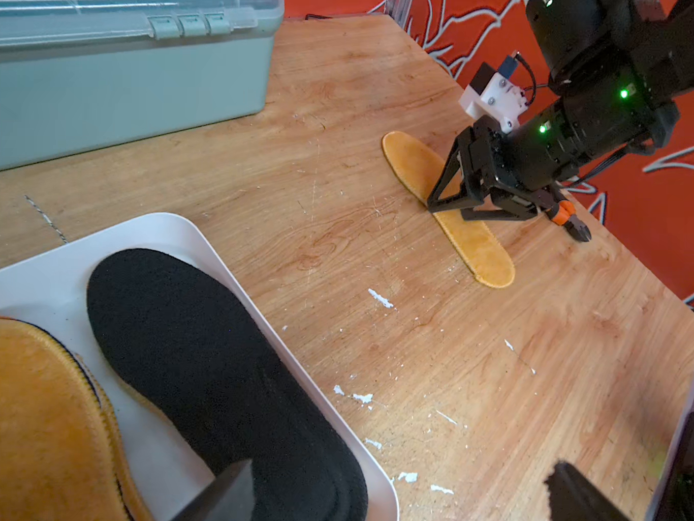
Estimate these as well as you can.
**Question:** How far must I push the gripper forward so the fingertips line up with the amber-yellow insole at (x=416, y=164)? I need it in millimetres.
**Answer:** Around 386 mm.

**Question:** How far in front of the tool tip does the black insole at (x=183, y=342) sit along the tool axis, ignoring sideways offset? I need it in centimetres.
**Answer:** Around 12.1 cm.

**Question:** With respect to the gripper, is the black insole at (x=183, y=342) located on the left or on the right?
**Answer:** Left.

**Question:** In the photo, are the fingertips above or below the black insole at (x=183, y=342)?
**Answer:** Below.

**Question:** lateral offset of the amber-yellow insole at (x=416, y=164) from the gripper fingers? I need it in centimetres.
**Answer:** Right by 2.6 cm.

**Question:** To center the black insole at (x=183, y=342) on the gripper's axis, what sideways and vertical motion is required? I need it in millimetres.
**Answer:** Left by 139 mm; down by 44 mm.

